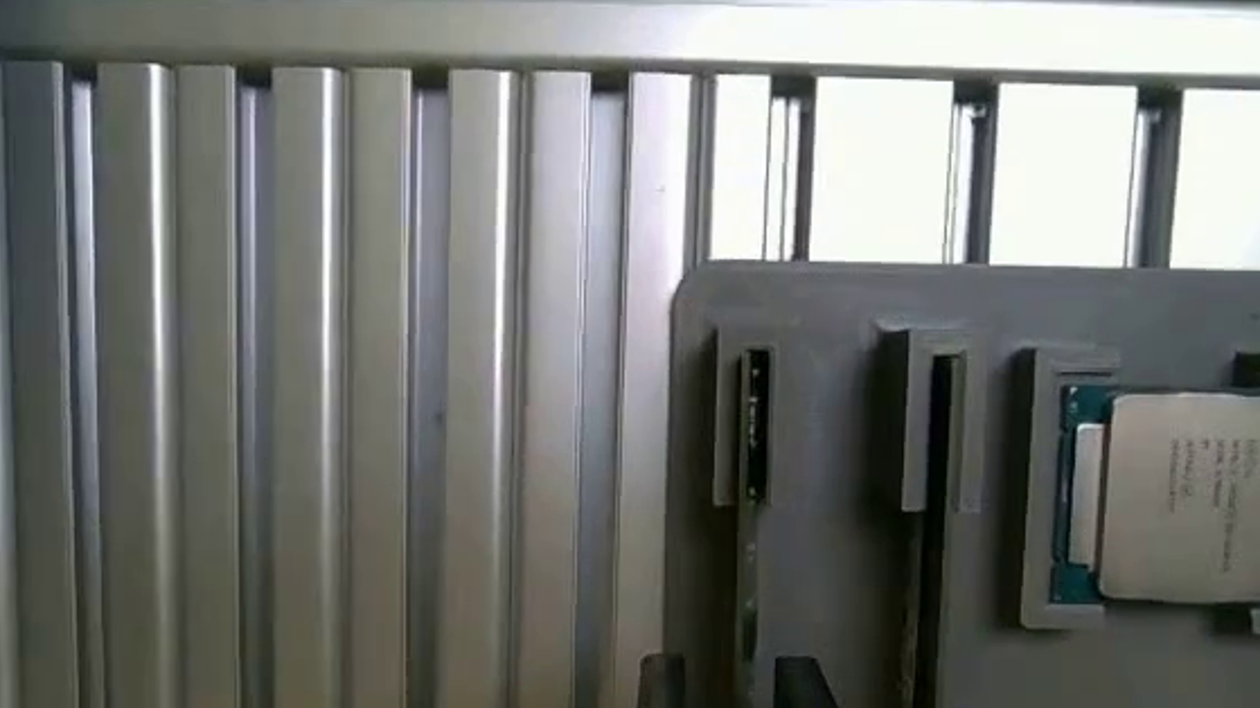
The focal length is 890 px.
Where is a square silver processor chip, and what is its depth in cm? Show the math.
Location: (1198, 463)
Edge pixels: (1191, 604), (1206, 392)
Apparent size = sqrt((1206 - 1191)**2 + (604 - 392)**2) = 213 px
Physical size ~ 4.3 cm
Distance = focal length * physical size / apparent size = 890 * 4.3 / 213 = 18.0 cm
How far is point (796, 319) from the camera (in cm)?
19.3
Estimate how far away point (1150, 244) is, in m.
0.196
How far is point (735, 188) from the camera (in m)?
0.198
